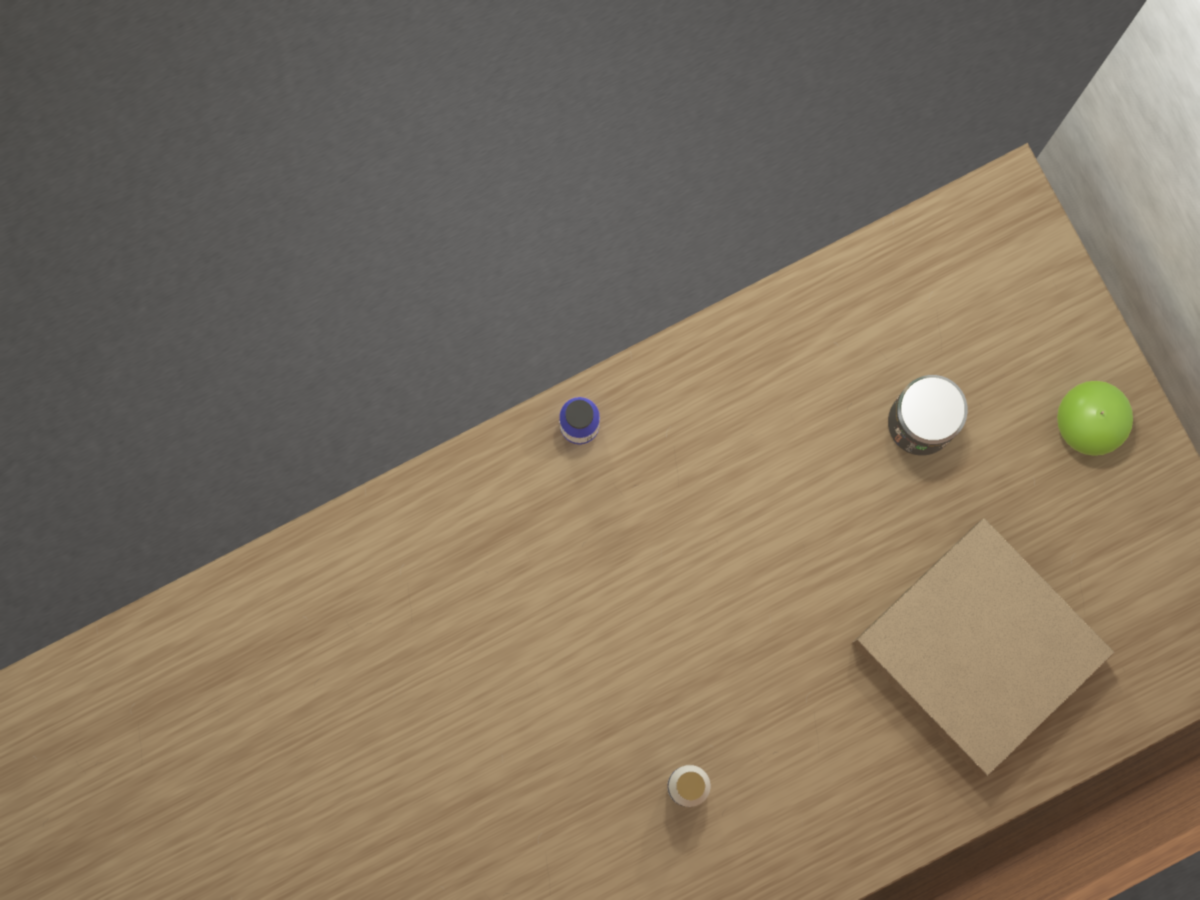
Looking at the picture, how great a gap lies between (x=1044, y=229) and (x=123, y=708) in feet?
3.729

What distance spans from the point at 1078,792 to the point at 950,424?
2.369ft

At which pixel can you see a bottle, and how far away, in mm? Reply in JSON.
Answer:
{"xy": [688, 786], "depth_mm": 2942}

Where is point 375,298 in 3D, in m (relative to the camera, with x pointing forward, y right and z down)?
(3.926, -0.312, -0.210)

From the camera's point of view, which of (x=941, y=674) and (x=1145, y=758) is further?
(x=1145, y=758)

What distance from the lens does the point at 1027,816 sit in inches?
139.59

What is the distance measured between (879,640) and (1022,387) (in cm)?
33.4

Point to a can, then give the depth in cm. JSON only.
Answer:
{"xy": [927, 415], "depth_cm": 299.1}

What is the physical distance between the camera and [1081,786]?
3571mm

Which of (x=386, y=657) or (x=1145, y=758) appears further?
(x=1145, y=758)

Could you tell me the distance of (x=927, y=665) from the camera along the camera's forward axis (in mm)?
3000

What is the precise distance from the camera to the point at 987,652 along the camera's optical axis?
3.002 meters

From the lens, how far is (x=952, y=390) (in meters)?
2.994

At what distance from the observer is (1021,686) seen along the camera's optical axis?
299.8cm

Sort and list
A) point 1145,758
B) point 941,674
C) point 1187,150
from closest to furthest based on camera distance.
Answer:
point 1187,150, point 941,674, point 1145,758

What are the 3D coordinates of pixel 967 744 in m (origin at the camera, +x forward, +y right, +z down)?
(2.990, 0.388, 0.311)

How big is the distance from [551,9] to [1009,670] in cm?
139.1

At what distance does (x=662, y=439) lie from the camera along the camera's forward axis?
309.8 cm

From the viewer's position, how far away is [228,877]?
303.8 cm
